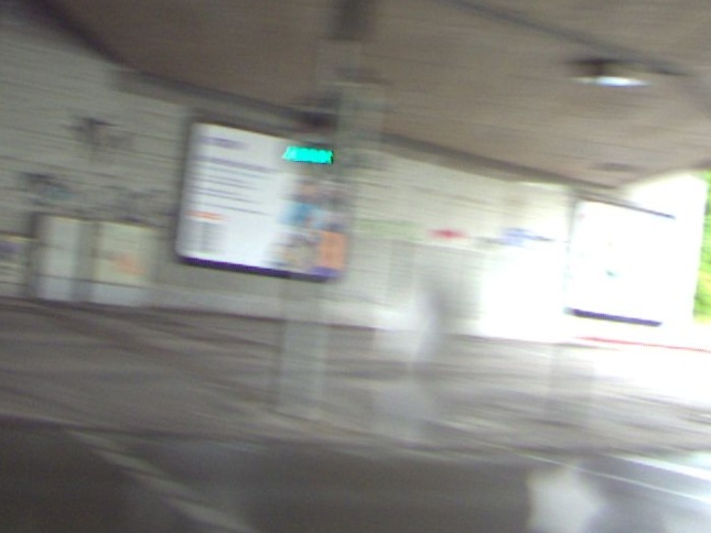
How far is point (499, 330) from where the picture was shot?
25.6 meters

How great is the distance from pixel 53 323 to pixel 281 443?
678 centimetres

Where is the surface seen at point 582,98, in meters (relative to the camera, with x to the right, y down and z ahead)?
(3.22, -2.33, 16.09)

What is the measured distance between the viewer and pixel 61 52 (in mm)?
19061

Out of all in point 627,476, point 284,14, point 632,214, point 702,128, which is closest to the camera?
point 627,476

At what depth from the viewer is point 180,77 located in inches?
772

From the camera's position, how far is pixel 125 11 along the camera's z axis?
14.5 meters

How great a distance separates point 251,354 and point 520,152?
35.6 feet

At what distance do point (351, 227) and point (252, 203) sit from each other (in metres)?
2.50

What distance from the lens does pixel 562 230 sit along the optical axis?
26545 mm

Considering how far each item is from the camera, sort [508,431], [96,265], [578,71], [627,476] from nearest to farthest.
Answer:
[627,476]
[508,431]
[578,71]
[96,265]

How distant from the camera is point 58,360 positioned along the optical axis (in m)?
11.2

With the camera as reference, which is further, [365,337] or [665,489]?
[365,337]

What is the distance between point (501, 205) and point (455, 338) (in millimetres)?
3396

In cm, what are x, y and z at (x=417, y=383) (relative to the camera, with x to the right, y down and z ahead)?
(71, 136, 1332)

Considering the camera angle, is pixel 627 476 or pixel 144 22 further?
pixel 144 22

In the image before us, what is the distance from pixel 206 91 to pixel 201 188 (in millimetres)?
1818

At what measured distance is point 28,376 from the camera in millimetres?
10143

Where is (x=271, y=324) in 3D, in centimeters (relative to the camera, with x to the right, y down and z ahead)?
(-161, 105, 2061)

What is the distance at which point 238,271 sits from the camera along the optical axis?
21408mm

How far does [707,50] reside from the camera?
40.2 feet

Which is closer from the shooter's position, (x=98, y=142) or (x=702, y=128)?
(x=702, y=128)

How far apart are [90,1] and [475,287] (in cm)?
1308
